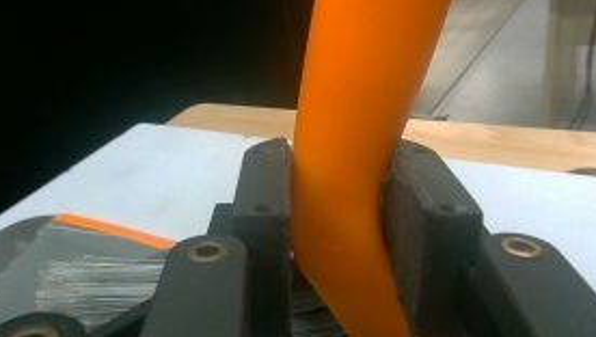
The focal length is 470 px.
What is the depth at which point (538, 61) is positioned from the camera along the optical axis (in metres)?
2.15

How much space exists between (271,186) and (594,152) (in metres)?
0.41

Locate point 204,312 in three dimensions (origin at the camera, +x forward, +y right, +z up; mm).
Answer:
(60, -12, -19)

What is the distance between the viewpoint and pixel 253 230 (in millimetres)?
77

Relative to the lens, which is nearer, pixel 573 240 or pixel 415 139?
pixel 573 240

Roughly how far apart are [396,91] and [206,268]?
46 millimetres

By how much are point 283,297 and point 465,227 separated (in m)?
0.03

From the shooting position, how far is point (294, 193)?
9.7 centimetres

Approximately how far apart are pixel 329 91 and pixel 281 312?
0.04 metres

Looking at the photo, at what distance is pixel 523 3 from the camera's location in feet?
9.48

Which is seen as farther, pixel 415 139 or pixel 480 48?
pixel 480 48

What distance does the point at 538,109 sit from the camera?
1792 mm

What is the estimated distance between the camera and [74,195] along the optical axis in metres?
0.53

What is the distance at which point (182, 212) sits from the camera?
451 mm

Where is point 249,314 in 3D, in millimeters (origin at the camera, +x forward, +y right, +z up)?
(70, -7, -22)

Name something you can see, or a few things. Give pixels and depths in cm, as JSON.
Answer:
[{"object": "dustpan", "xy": [29, 271], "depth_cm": 41.9}, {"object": "curved orange handle", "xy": [372, 141], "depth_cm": 8.8}]

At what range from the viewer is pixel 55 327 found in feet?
0.21

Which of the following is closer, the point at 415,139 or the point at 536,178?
the point at 536,178
